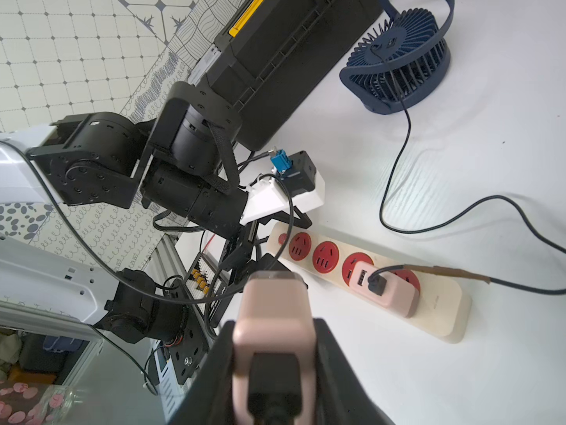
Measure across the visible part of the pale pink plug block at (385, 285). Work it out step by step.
Actual span ≈ 2.8 cm
Edge pixels: (377, 303), (392, 273)
Apparent span = sqrt((392 - 377)^2 + (303 - 273)^2) = 34 px
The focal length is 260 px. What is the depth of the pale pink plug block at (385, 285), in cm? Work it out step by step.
Depth = focal length * actual span / apparent span = 260 * 2.8 / 34 = 21.4 cm
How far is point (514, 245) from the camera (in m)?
0.232
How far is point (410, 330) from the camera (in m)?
0.253
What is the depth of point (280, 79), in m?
0.530
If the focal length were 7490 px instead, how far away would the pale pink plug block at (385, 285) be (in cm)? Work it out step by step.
Depth = focal length * actual span / apparent span = 7490 * 2.8 / 34 = 616.8 cm
